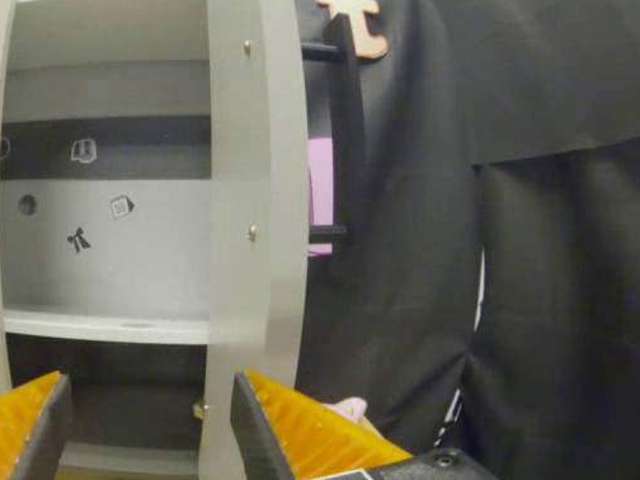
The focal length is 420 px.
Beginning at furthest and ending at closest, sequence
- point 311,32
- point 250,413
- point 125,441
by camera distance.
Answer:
point 311,32 → point 125,441 → point 250,413

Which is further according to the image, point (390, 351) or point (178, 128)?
point (390, 351)

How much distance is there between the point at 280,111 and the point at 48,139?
2.122 feet

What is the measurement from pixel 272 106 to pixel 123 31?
1.554 feet

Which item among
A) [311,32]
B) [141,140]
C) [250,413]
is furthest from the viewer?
[311,32]

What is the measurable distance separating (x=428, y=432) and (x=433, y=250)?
72.1 cm

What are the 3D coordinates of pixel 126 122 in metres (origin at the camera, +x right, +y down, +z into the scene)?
(-0.323, -0.235, 0.619)

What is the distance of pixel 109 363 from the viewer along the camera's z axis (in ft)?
2.120

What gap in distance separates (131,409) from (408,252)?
78.2 cm

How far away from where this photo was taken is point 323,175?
0.958 metres

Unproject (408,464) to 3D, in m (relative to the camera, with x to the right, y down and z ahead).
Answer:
(0.028, 0.061, 0.087)

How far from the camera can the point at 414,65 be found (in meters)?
1.026

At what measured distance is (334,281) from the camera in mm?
1027

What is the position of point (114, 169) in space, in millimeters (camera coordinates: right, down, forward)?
(-349, -141, 629)

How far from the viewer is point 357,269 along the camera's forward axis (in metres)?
1.043

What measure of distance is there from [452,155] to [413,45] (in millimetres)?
356

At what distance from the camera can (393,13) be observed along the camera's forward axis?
1.009 metres

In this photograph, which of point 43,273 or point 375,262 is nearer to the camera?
point 43,273

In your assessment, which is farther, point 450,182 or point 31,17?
point 450,182

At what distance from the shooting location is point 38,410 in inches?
3.78

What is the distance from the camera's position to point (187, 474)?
46.4 cm

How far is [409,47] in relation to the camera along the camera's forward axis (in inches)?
40.22

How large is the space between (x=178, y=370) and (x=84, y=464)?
10.81 inches
